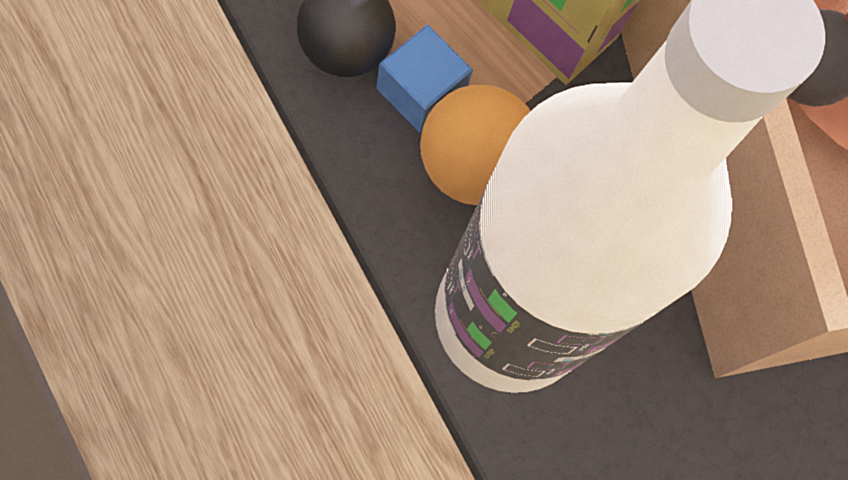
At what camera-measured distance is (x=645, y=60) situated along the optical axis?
0.535 m

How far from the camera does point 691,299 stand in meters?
0.529

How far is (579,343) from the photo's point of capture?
0.382 m

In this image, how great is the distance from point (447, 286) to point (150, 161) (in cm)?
109.0

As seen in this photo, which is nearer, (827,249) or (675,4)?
(827,249)

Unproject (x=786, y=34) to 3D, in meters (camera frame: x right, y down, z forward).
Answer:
(0.078, -0.044, 0.230)

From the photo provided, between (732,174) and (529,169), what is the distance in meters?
0.171

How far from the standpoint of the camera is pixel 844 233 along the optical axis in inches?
21.27

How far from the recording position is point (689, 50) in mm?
230

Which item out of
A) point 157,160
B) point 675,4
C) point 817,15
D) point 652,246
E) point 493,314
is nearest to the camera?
point 817,15

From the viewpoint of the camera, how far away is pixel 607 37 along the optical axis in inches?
21.02

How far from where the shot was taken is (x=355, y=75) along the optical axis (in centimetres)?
52.2

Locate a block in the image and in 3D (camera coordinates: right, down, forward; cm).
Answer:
(421, 75), at (-0.1, -7.8, 51.0)

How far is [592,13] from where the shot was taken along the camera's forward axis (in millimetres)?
483

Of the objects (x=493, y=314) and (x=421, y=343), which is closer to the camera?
(x=493, y=314)

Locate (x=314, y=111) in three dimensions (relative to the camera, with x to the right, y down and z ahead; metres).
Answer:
(-0.055, -0.064, 0.537)

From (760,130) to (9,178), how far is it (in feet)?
4.060

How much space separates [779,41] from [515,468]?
0.309 metres
